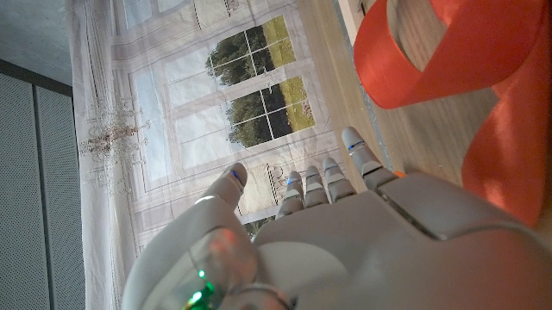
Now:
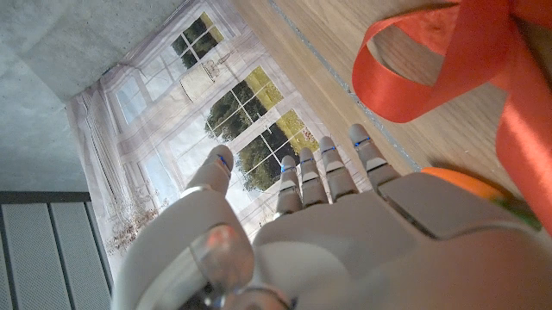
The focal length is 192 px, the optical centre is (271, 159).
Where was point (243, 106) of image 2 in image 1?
[252, 54]
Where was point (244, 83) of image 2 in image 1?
[260, 28]
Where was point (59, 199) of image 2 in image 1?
[45, 85]
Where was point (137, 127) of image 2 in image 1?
[137, 36]
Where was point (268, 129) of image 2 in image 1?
[269, 88]
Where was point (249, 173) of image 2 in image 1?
[237, 125]
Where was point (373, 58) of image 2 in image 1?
[387, 29]
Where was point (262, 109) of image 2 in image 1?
[270, 65]
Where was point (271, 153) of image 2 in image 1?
[264, 114]
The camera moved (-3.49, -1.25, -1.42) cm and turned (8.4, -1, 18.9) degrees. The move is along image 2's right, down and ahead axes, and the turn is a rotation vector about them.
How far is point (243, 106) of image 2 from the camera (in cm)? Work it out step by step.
Same point in image 1: (252, 54)
Lens distortion: small, but non-square pixels can throw off triangulation
Depth ≈ 65.1 cm
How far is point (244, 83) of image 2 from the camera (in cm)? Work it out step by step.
Same point in image 1: (260, 28)
Lens distortion: small, but non-square pixels can throw off triangulation
Depth ≈ 66.7 cm
